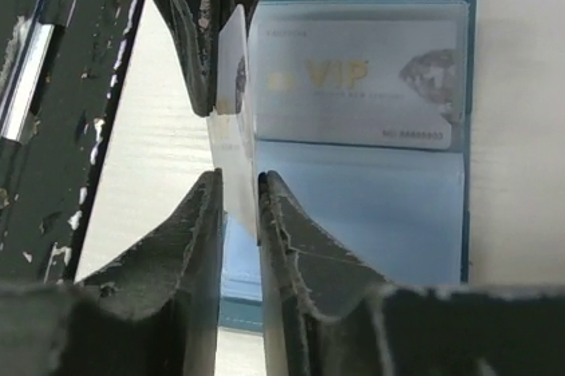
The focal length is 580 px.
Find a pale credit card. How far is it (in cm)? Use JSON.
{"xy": [359, 79], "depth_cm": 25.2}
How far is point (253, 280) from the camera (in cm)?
24.0
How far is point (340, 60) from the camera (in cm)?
25.4
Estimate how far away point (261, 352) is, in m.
0.24
